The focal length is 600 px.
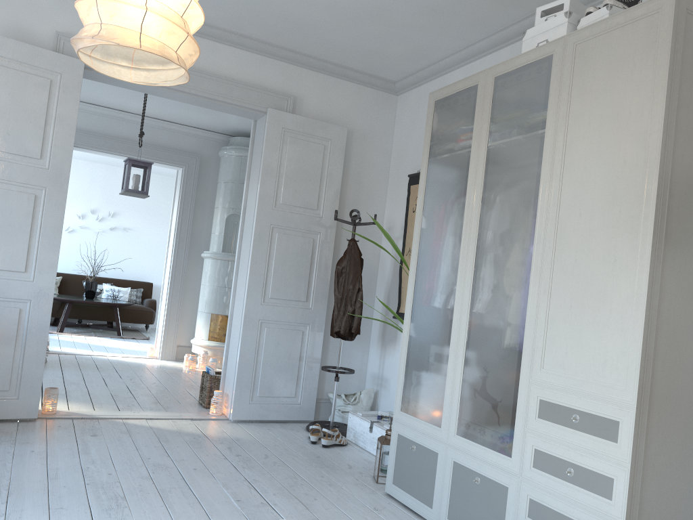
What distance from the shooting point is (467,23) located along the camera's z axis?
149 inches

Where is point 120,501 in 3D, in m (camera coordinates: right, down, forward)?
(-1.01, 1.03, 2.68)

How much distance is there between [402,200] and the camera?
15.8 feet

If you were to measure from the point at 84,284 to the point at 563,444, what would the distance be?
9.42 m

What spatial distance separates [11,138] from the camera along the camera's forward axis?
3.68m

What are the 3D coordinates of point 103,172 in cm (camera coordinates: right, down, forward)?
(-427, -172, 1056)

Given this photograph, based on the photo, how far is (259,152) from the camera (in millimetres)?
4592

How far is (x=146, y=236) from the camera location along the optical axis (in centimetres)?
1090

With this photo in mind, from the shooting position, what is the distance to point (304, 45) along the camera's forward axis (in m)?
4.43

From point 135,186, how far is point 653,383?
183 inches

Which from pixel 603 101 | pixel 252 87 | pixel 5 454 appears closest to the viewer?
pixel 603 101

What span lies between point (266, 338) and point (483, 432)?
184 cm

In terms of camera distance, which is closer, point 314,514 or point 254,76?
point 314,514

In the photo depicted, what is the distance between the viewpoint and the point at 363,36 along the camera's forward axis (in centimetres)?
416

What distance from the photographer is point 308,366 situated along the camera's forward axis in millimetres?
4666

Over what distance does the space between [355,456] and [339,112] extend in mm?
2657

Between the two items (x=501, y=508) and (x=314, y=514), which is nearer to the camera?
(x=501, y=508)

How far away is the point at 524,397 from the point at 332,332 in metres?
2.23

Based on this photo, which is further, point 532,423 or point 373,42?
point 373,42

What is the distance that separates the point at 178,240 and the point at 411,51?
13.1 ft

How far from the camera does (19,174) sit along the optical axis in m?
3.71

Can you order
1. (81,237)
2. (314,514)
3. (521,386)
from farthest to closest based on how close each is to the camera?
(81,237) > (314,514) > (521,386)

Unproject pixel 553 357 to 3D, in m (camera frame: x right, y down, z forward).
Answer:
(0.79, 0.33, 2.29)
